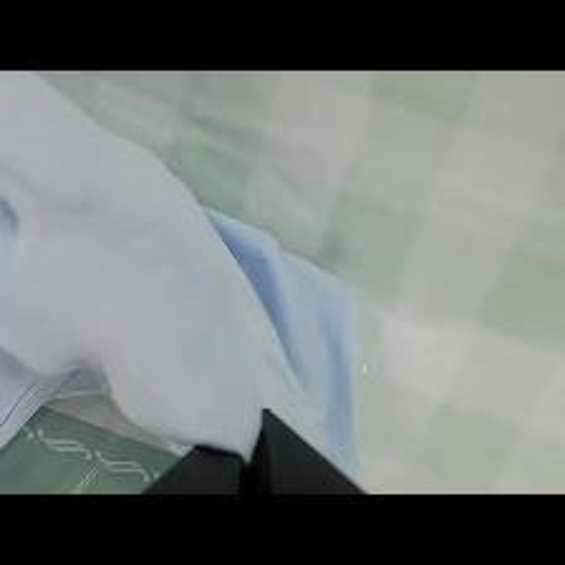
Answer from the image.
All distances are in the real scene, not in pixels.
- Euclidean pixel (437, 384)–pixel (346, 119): 13.6 centimeters
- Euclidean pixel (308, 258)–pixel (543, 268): 10.7 centimeters
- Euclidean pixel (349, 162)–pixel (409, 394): 12.0 centimeters
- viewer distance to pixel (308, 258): 28.3 centimeters
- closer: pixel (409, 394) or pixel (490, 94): pixel (490, 94)
